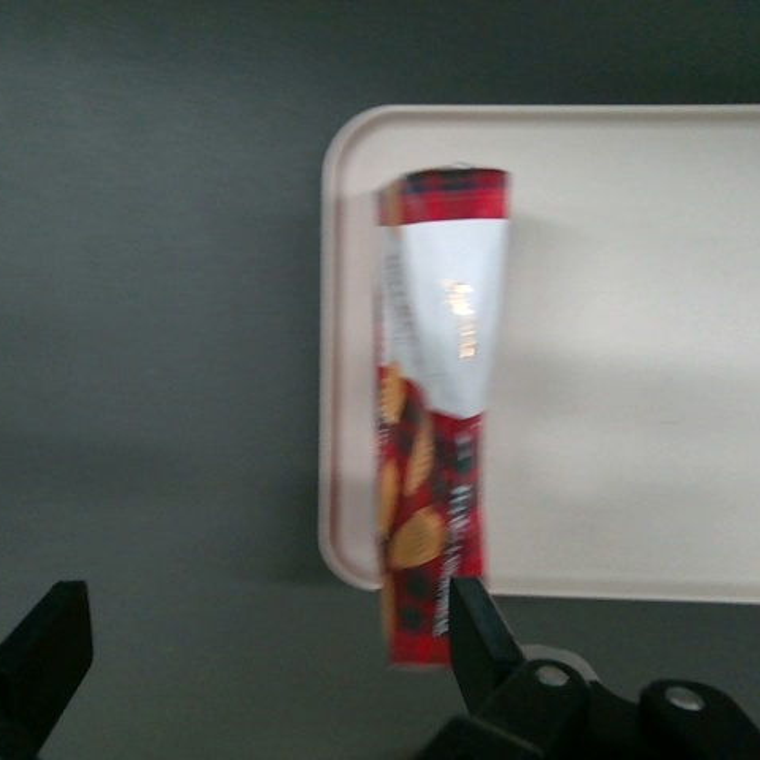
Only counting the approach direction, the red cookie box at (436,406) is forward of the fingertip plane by 1.7 inches.
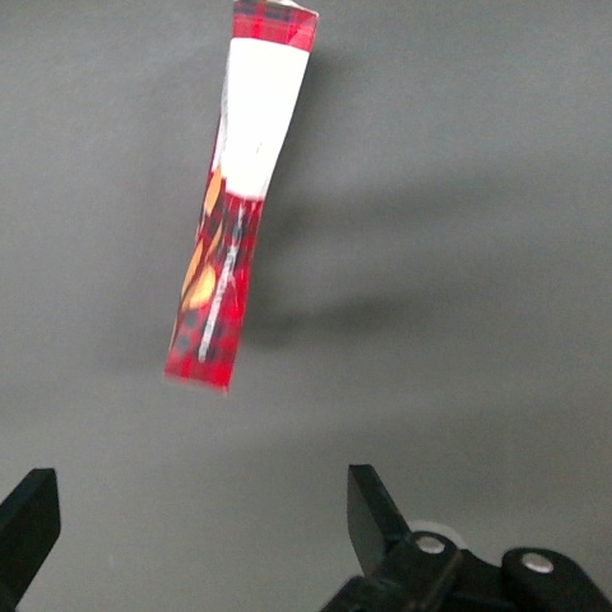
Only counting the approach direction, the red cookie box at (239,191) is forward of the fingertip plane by 4.5 inches.
